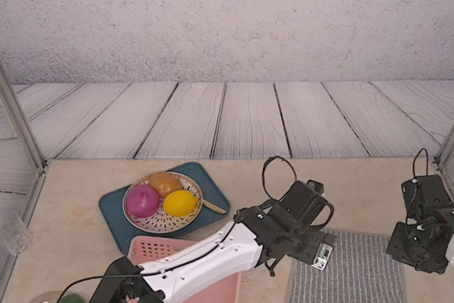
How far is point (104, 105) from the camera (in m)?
1.136
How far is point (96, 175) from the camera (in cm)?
122.0
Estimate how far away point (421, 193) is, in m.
0.686
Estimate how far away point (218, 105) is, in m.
1.135
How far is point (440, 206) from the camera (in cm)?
67.3
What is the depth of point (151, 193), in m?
1.087
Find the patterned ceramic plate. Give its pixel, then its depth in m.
(162, 222), 1.083 m
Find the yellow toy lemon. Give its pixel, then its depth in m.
(181, 203), 1.080 m
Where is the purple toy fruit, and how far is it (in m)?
(141, 200), 1.057 m
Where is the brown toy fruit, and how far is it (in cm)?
(165, 183), 111.0 cm
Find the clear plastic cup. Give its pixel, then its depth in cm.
(8, 227), 104.8 cm
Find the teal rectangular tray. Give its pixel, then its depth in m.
(209, 191), 1.154 m
